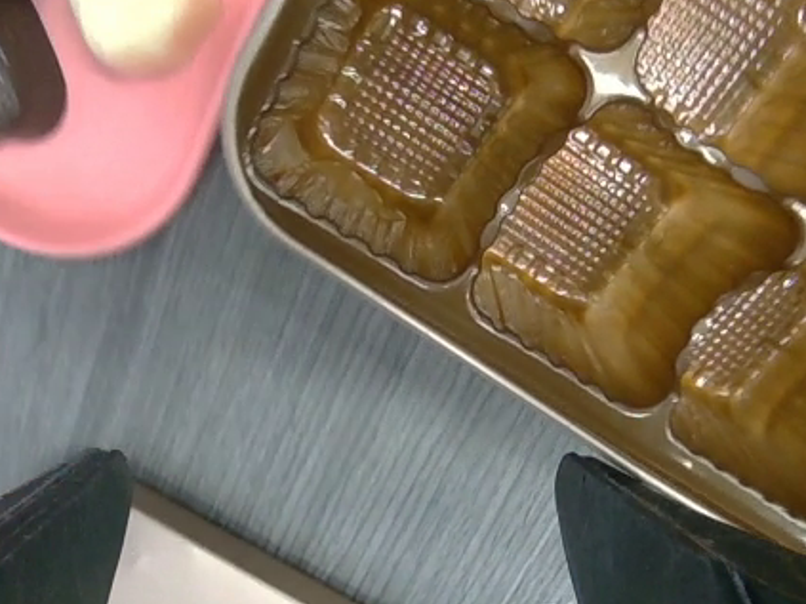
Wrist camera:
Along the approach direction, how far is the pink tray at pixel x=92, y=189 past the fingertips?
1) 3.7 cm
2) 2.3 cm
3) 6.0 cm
3
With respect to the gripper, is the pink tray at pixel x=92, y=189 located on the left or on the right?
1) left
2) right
1
